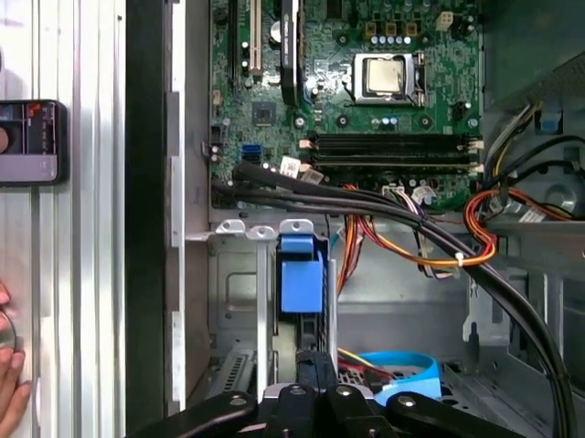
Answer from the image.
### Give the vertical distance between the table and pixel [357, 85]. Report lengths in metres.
0.018m

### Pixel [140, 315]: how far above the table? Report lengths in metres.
0.172m

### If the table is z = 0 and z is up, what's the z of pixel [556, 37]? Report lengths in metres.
0.096m

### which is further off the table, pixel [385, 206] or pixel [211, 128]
Pixel [385, 206]

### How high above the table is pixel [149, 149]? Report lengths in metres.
0.171m

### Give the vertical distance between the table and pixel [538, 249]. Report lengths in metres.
0.090m

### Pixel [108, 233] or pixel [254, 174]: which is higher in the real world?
Pixel [254, 174]

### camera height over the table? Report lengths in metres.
0.341m

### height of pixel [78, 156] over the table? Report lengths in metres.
0.000m

